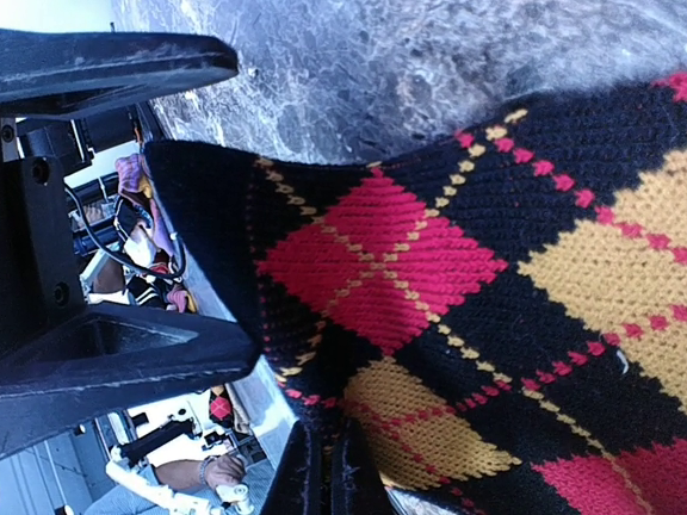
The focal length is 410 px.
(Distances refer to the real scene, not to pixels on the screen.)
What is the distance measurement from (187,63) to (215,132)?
14.0 cm

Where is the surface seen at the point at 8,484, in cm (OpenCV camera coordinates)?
(-299.7, 207.5, 242.2)

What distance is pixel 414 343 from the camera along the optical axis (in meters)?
0.08

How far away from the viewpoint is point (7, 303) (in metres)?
0.09

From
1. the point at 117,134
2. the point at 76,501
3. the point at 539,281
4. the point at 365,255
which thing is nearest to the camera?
the point at 539,281

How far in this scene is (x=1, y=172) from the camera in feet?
0.29

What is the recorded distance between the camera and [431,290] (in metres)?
0.07

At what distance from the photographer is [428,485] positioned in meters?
0.09

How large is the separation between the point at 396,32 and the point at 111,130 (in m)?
0.42

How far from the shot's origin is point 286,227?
84 mm

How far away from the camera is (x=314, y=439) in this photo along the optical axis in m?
0.08

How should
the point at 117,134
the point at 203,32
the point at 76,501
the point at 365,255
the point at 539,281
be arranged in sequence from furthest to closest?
the point at 76,501 > the point at 117,134 > the point at 203,32 > the point at 365,255 > the point at 539,281

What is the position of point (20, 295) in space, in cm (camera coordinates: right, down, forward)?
(-9.5, 1.1, 9.5)

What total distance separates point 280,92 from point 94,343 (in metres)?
0.10

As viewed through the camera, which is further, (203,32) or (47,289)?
(203,32)

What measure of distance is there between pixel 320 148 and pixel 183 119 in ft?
0.58

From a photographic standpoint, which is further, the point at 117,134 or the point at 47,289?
the point at 117,134

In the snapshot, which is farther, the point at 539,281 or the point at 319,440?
the point at 319,440

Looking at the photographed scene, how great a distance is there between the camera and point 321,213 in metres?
0.08

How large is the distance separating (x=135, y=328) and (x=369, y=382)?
0.198 ft

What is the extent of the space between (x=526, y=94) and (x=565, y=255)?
0.03 m

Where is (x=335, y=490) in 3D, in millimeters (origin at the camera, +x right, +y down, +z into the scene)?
(-1, 47, 74)

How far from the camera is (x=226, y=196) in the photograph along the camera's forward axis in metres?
0.08
